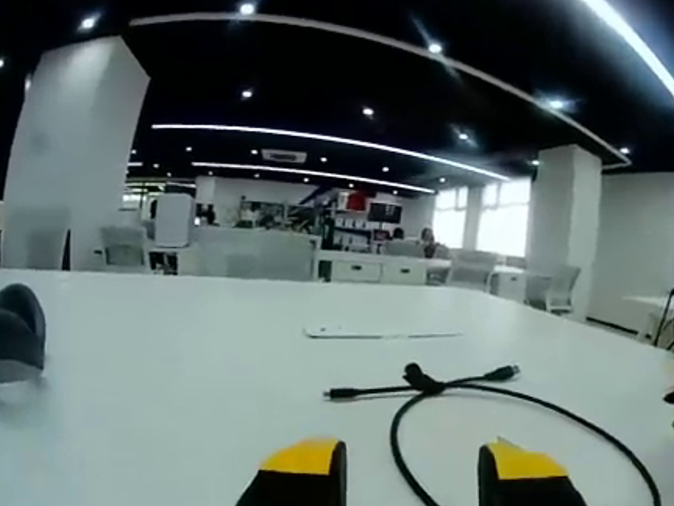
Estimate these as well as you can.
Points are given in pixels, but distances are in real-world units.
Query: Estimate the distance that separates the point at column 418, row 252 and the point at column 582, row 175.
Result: About 2.63 m.
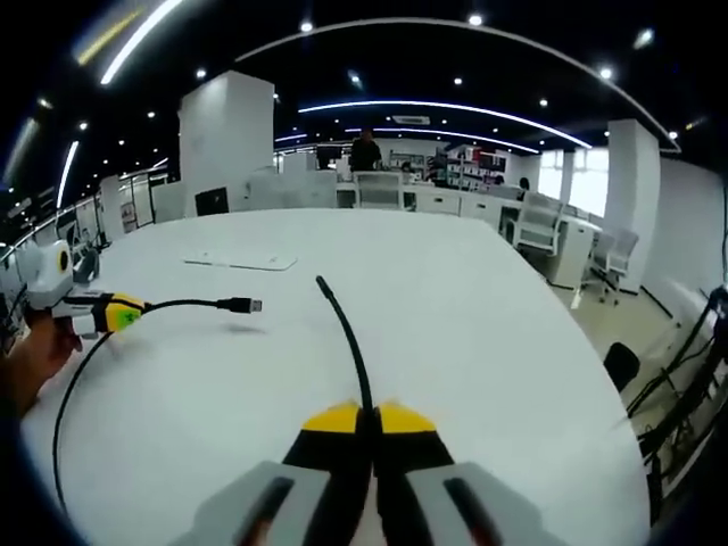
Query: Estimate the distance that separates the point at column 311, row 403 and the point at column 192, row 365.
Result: About 0.13 m.
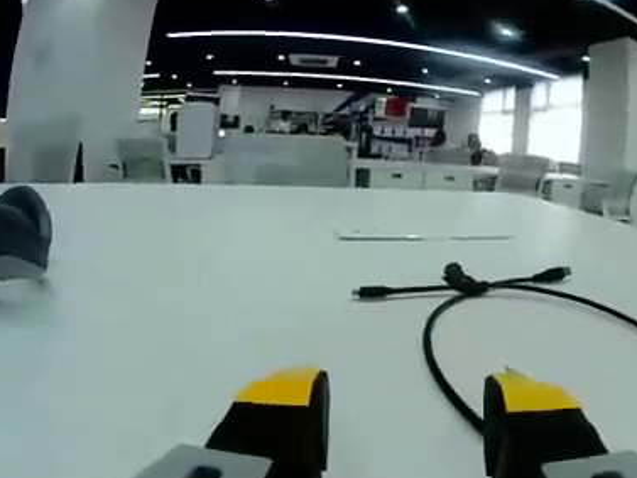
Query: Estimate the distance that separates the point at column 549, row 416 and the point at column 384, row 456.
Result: About 0.11 m.
